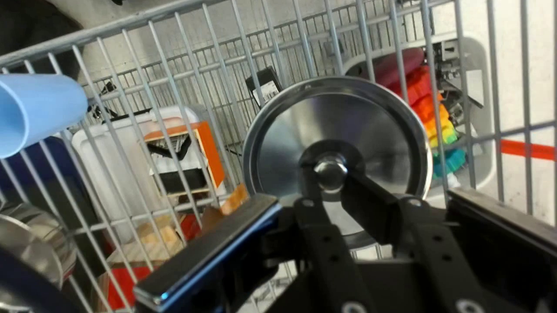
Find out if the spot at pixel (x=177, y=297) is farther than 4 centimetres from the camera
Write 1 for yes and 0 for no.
1

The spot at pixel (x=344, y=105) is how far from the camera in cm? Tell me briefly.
Somewhere near 17.9 centimetres.

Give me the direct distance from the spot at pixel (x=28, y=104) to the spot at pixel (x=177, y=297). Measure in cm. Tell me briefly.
Best guess: 17.4 centimetres.

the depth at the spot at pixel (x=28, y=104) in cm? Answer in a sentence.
I'd estimate 18.7 centimetres.

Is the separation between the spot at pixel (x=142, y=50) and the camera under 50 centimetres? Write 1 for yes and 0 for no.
0

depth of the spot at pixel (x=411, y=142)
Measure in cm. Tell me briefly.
Looks like 18.2 centimetres.

